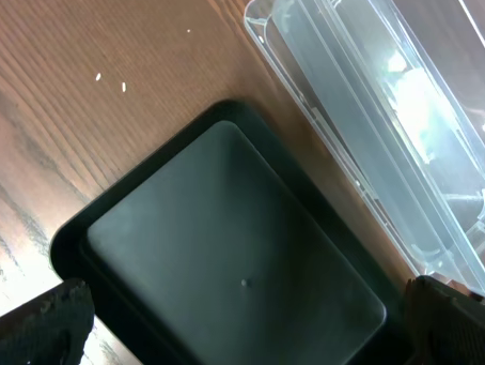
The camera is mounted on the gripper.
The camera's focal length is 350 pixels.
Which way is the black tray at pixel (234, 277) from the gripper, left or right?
I'd say left.
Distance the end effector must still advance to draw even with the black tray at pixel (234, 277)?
16.1 cm in the pointing direction.
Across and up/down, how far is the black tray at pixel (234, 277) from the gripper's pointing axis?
Move the gripper 1.1 cm left and 14.3 cm down.
